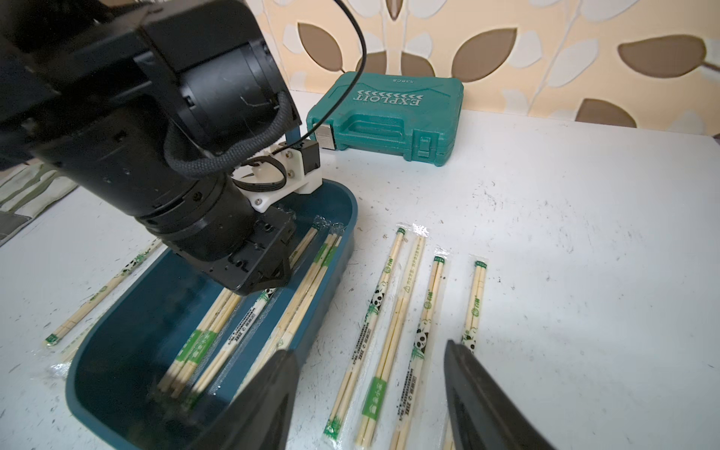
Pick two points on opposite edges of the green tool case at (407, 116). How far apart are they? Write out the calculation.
Physical size ≈ 19.6 cm
Opposite edges: (339, 105), (457, 124)
Apparent size = √((457 - 339)² + (124 - 105)²) = 120 px
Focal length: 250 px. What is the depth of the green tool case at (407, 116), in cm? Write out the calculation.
Distance from the camera = focal length · physical size / apparent size = 250 · 19.6 / 120 = 40.8 cm
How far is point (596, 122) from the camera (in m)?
0.458
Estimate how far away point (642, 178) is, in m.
0.353
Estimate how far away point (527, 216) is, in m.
0.325
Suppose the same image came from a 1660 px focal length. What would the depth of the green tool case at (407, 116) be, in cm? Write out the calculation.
Distance from the camera = focal length · physical size / apparent size = 1660 · 19.6 / 120 = 271.1 cm
